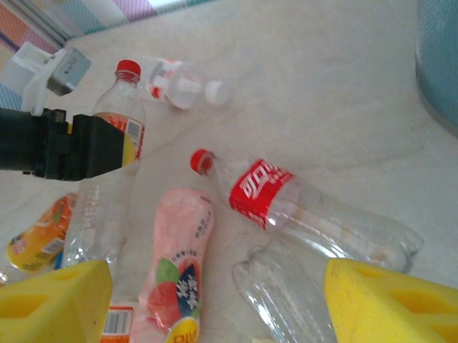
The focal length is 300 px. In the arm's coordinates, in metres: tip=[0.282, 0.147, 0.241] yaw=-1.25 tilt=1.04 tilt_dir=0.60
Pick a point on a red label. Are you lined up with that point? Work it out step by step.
Red label: pixel (255, 191)
Going straight down, the gripper lands at: (321, 310)
Gap right in the image ≈ -0.036 m
Gap up in the image ≈ 0.104 m
Image right, in the arm's axes = (cos(yaw), sin(yaw)) = (cos(-1.25), sin(-1.25)) = (0.315, -0.949)
Image up, in the arm's axes = (-sin(yaw), cos(yaw)) = (0.949, 0.315)
Move = gap right * image right + gap up * image up = -0.036 * (0.315, -0.949) + 0.104 * (0.949, 0.315) = (0.087, 0.067) m
New position = tip + move = (0.282, 0.147) + (0.087, 0.067) = (0.369, 0.214) m
Length of the move = sqrt(0.087^2 + 0.067^2) = 0.110 m
Lined up (within 0.02 m)? 0.110 >= 0.02, so no
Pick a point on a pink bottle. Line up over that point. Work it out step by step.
Pink bottle: pixel (167, 312)
Going straight down, the gripper lands at: (321, 310)
Gap right in the image ≈ -0.131 m
Gap up in the image ≈ 0.000 m
Image right, in the arm's axes = (cos(yaw), sin(yaw)) = (cos(-1.25), sin(-1.25)) = (0.315, -0.949)
Image up, in the arm's axes = (-sin(yaw), cos(yaw)) = (0.949, 0.315)
Move = gap right * image right + gap up * image up = -0.131 * (0.315, -0.949) + 0.000 * (0.949, 0.315) = (-0.041, 0.124) m
New position = tip + move = (0.282, 0.147) + (-0.041, 0.124) = (0.241, 0.271) m
Length of the move = sqrt((-0.041)^2 + 0.124^2) = 0.131 m
Lined up to begin with (within 0.02 m)? 0.131 >= 0.02, so no
